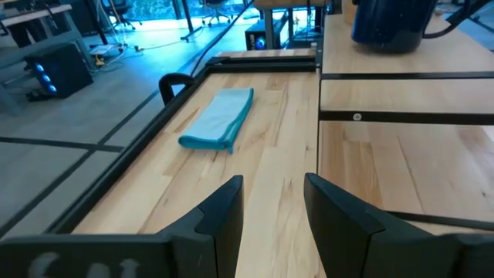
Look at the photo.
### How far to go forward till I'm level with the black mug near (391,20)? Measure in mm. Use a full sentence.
The approach depth from the fingertips to the black mug near (391,20) is about 256 mm.

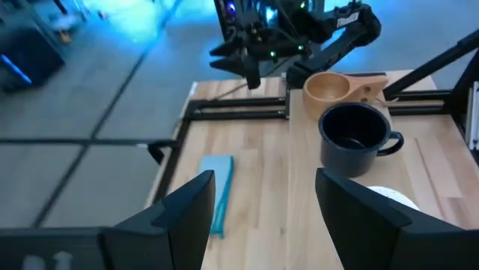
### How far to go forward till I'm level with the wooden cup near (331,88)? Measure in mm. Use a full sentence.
The approach depth from the fingertips to the wooden cup near (331,88) is about 404 mm.

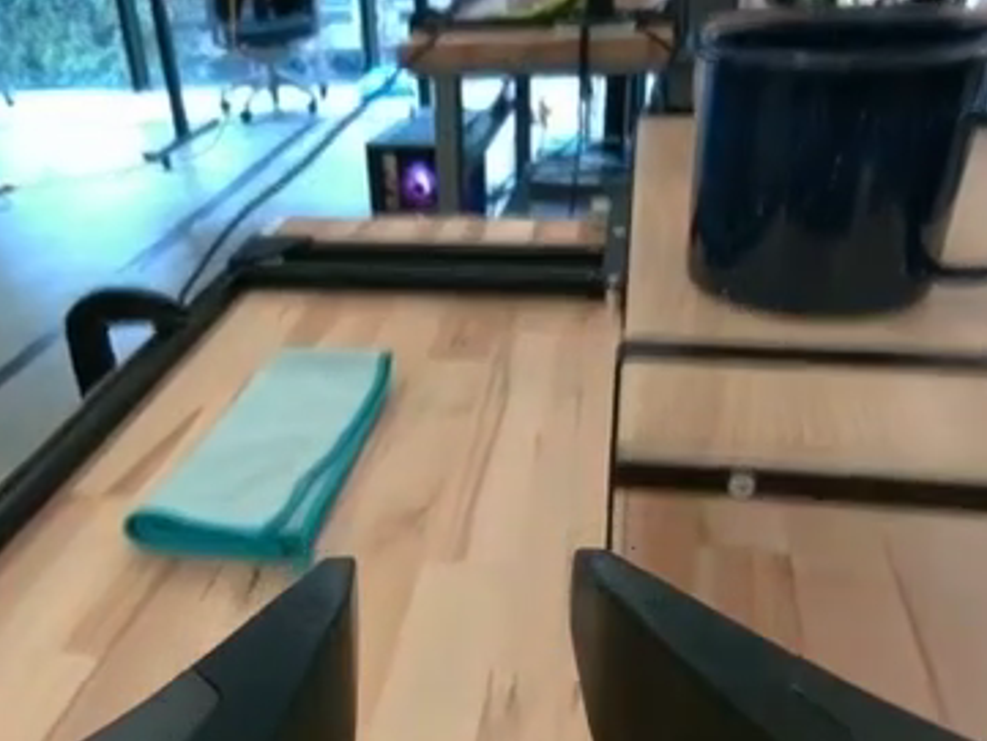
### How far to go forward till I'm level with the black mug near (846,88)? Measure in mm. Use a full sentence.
The approach depth from the fingertips to the black mug near (846,88) is about 196 mm.

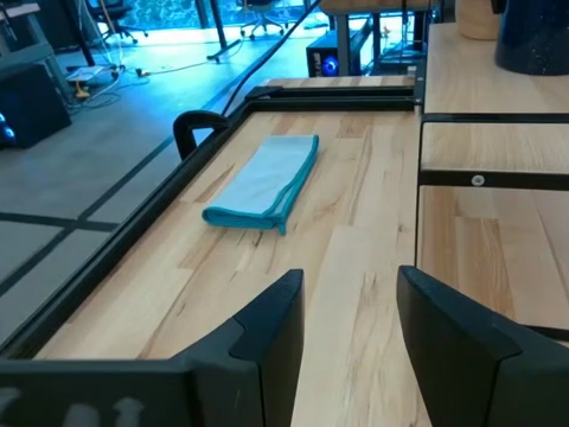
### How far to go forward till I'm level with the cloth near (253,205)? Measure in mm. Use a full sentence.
The approach depth from the fingertips to the cloth near (253,205) is about 338 mm.

